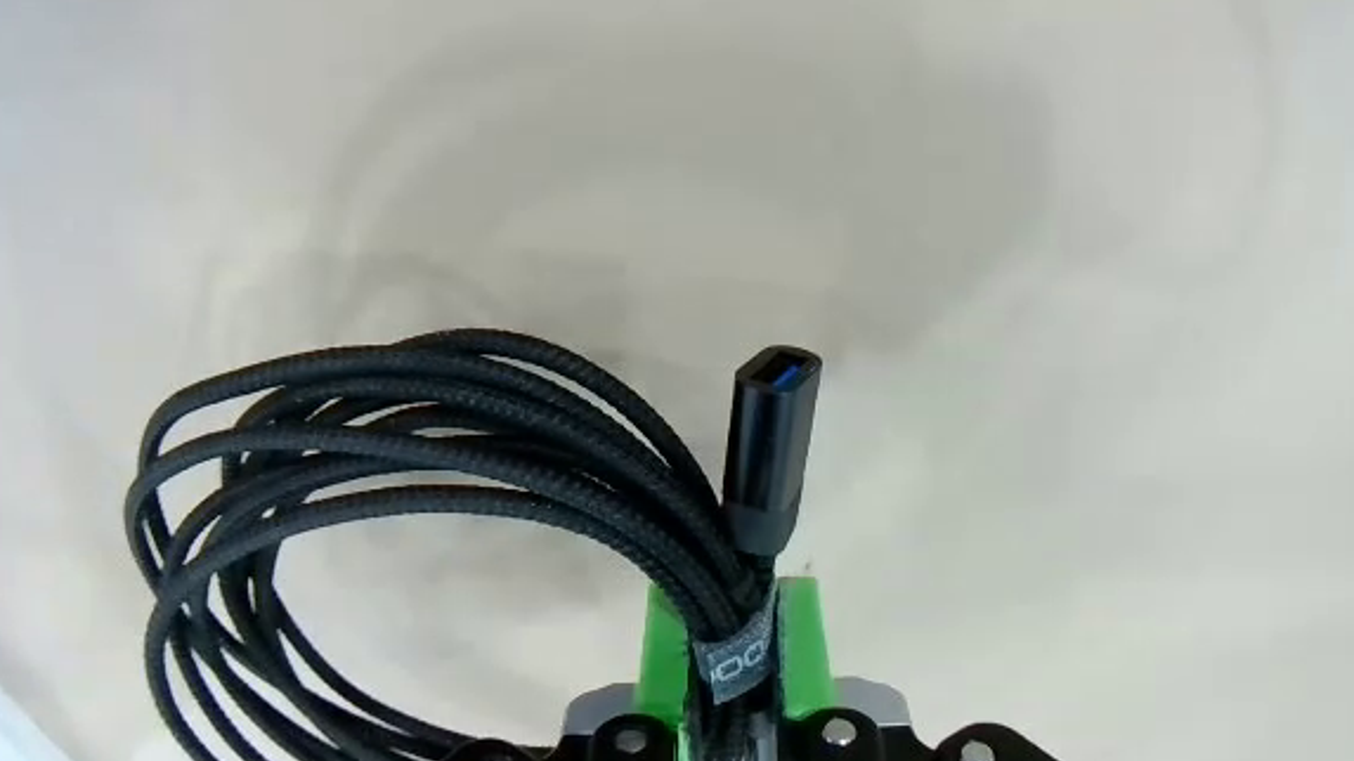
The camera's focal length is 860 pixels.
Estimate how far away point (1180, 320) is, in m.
0.171
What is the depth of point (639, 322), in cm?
17.2
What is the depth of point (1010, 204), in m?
0.160
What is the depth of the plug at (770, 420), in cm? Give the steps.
Real size ≈ 3.3 cm
Edge pixels: (750, 554), (782, 346)
Apparent size = √((782 - 750)² + (554 - 346)²) = 210 px
Depth = focal length · real size / apparent size = 860 · 3.3 / 210 = 13.5 cm
